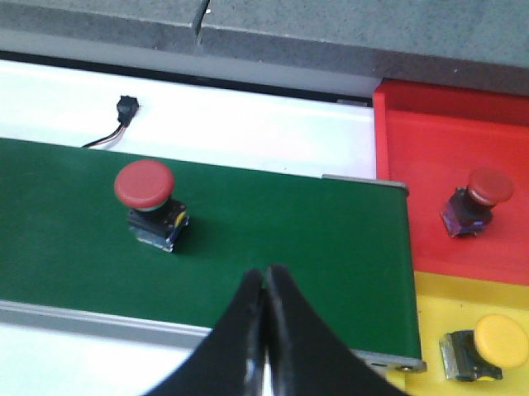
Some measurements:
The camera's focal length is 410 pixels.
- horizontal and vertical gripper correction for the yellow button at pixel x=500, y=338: 16 centimeters to the right, 13 centimeters down
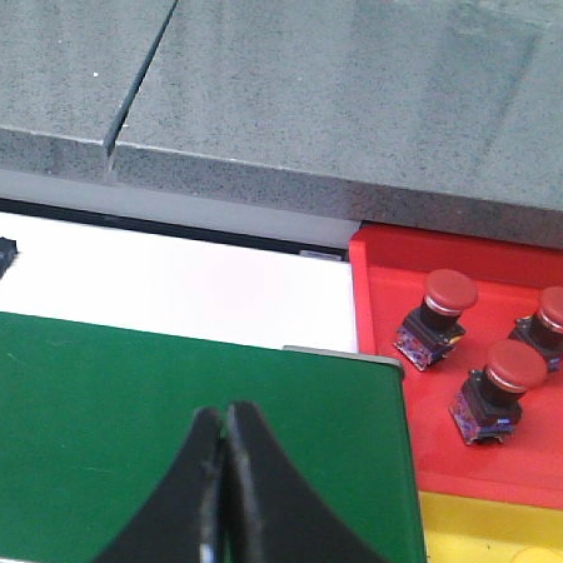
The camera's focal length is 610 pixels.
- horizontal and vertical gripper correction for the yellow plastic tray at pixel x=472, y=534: 15 centimeters to the right, 21 centimeters down
